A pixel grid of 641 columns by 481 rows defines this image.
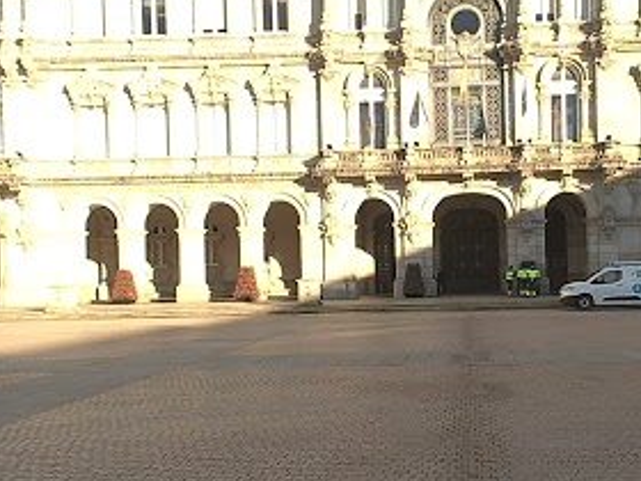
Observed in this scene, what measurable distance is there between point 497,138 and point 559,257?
24.3ft

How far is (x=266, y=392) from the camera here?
41.4 feet

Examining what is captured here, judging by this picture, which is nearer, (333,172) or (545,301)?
(545,301)

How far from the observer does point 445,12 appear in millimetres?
37365

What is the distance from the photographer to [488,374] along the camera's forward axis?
13.4m

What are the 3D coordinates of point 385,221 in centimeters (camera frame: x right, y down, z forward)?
(370, -106, 4006)

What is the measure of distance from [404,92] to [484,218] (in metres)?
7.96

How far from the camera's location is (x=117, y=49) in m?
40.5

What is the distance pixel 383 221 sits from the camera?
131 feet

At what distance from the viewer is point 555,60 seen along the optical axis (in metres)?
35.9

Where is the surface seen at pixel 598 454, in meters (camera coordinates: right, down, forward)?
(3.10, 2.39, 7.68)

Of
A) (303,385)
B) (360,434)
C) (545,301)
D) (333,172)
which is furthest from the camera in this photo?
(333,172)

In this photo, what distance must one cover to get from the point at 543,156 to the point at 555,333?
16710mm

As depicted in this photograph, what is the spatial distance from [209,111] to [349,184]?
8.42 meters

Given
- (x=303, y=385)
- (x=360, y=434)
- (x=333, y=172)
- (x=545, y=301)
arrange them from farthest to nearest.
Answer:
(x=333, y=172) > (x=545, y=301) > (x=303, y=385) > (x=360, y=434)

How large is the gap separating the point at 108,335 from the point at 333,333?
289 inches

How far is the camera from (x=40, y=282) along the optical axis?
40.3 m

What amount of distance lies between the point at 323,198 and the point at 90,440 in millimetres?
28534

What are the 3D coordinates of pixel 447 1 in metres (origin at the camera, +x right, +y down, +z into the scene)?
(6.63, -12.30, 37.37)

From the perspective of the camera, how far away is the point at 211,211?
41.4 metres

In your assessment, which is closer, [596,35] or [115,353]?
[115,353]

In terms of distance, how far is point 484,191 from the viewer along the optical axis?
35.7 meters
